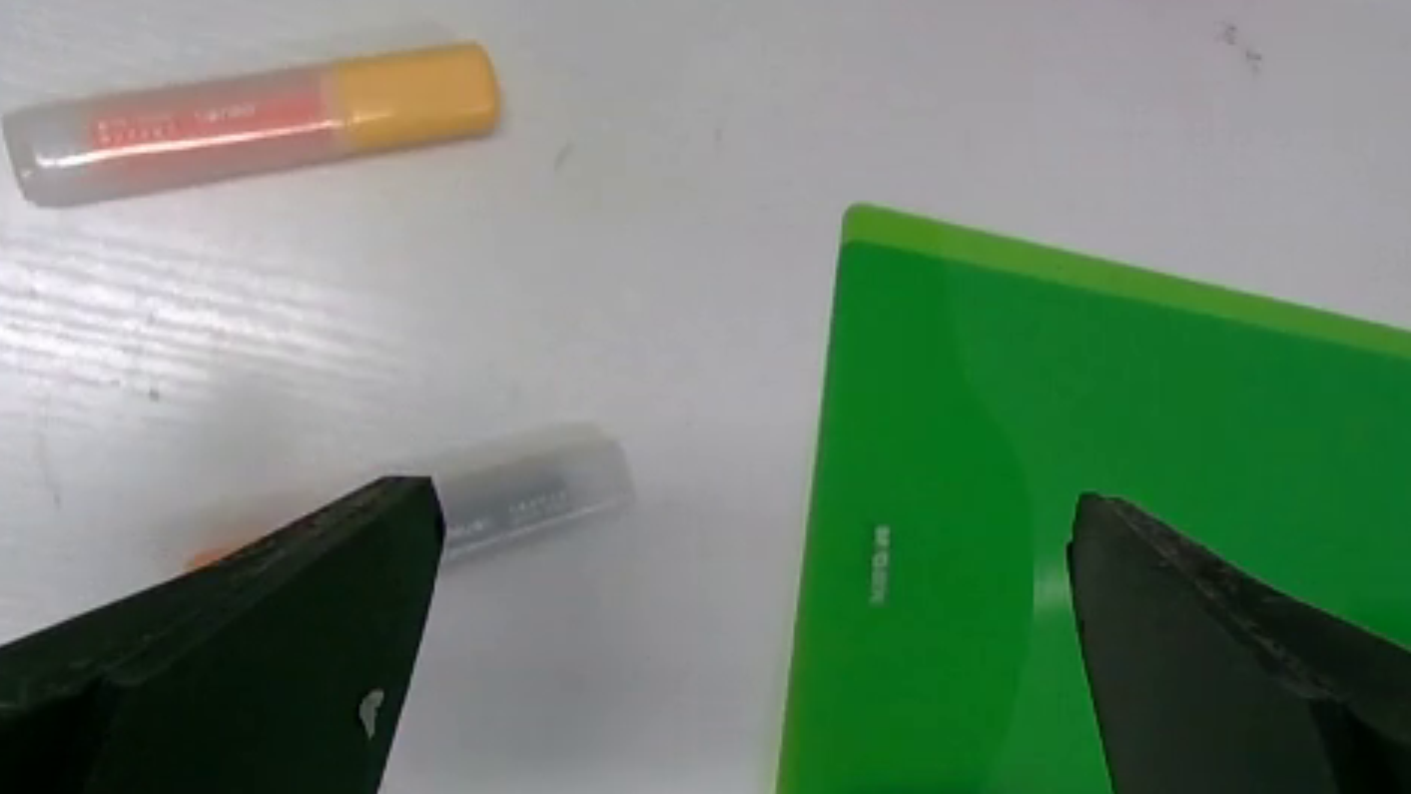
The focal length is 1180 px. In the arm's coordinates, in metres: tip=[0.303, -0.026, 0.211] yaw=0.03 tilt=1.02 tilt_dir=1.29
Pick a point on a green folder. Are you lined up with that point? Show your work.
Green folder: pixel (1011, 382)
Going straight down, the gripper lands at: (467, 482)
Error right in the image ≈ 0.185 m
Error up in the image ≈ 0.033 m
Image right, in the arm's axes = (cos(yaw), sin(yaw)) = (cos(0.03), sin(0.03)) = (1.000, 0.030)
Image up, in the arm's axes = (-sin(yaw), cos(yaw)) = (-0.030, 1.000)
Move = error right × image right + error up × image up = 0.185 × (1.000, 0.030) + 0.033 × (-0.030, 1.000) = (0.184, 0.039) m
Goal = tip + move = (0.303, -0.026) + (0.184, 0.039) = (0.487, 0.013) m
Distance to move = √(0.184² + 0.039²) = 0.188 m
Lined up (within 0.02 m)? 0.188 ≥ 0.02, so no
